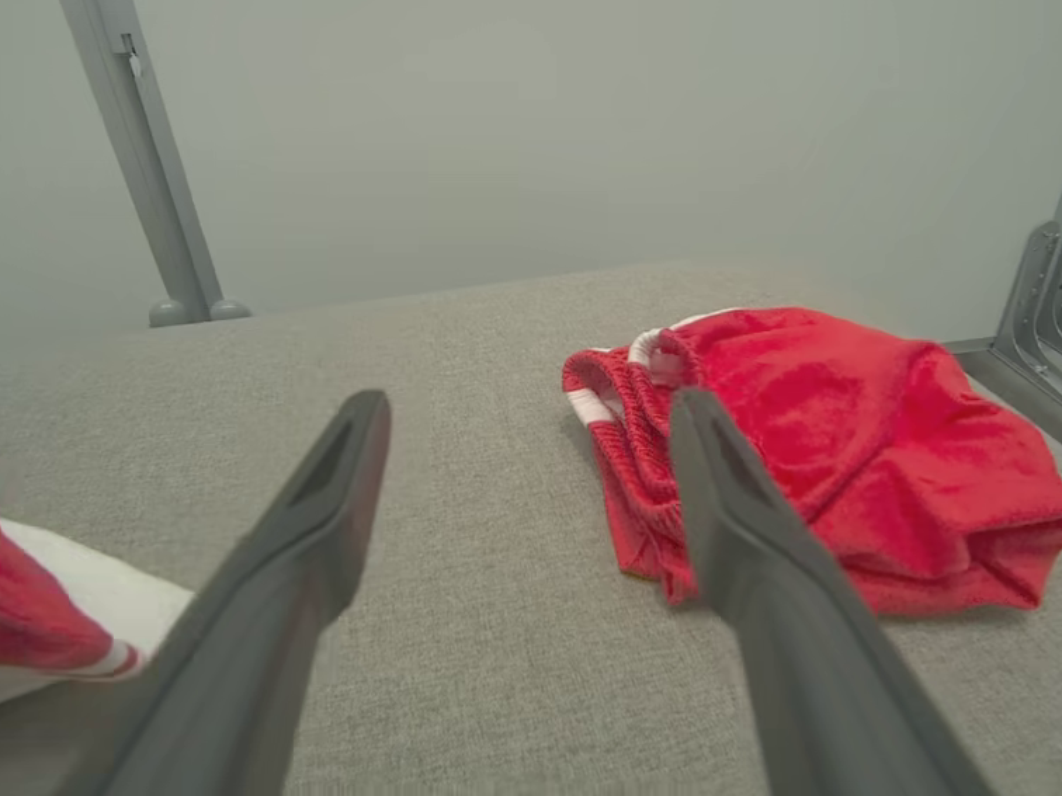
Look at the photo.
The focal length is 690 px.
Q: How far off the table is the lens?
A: 7.6 inches
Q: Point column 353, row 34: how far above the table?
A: 4.9 inches
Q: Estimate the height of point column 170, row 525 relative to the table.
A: 0.0 inches
